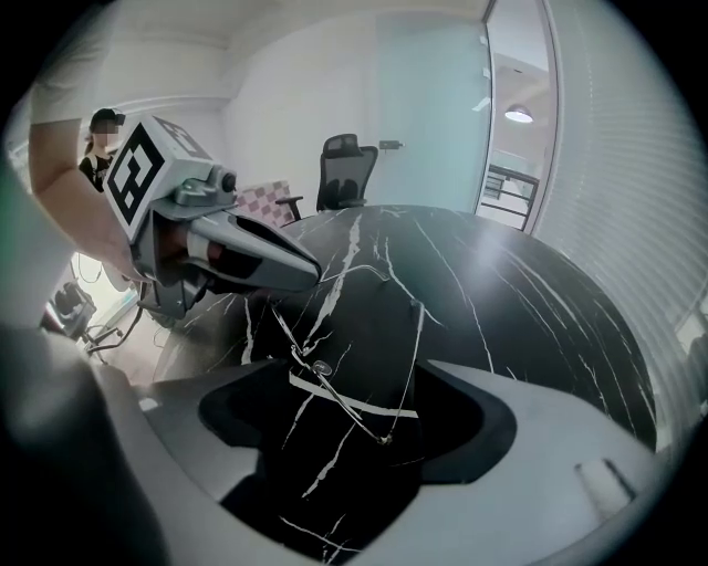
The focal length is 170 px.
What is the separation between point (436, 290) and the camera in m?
0.191

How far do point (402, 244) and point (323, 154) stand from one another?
140.1 cm

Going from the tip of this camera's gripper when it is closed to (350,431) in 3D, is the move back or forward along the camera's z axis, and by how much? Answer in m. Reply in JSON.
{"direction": "back", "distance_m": 0.018}

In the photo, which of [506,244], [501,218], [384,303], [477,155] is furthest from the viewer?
[501,218]

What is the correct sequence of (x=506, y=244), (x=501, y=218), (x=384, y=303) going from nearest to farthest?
1. (x=384, y=303)
2. (x=506, y=244)
3. (x=501, y=218)

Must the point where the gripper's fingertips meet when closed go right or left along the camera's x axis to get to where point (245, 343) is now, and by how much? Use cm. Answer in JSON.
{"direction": "left", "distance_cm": 10.1}

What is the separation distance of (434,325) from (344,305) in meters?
0.094

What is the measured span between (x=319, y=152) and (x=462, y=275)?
6.079 feet

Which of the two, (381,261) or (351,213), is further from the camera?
(351,213)

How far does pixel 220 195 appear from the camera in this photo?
11.6cm

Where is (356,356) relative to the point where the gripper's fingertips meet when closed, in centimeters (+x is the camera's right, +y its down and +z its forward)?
(1.0, 1.2, 2.6)

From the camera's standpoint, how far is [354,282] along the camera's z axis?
0.210 meters

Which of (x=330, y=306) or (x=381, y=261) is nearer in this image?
(x=330, y=306)

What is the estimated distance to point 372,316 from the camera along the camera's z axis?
16.6 centimetres

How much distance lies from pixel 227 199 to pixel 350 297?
0.163 metres

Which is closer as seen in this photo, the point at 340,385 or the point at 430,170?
the point at 340,385

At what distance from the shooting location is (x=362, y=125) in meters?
1.167

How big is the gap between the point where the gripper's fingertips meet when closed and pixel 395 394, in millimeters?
49

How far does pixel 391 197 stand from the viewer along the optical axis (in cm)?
146.9

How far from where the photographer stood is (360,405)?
4.02 inches

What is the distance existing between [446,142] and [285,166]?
1.658 metres

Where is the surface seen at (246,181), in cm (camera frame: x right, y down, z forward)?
(-150.3, -137.0, 190.6)

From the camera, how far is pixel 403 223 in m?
0.373

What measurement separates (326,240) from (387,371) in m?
0.258

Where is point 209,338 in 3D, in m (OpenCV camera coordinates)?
(-0.157, 0.065, 0.143)

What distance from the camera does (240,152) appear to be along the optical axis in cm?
165.9

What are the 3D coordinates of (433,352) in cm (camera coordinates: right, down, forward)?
(6.9, 6.3, 13.0)
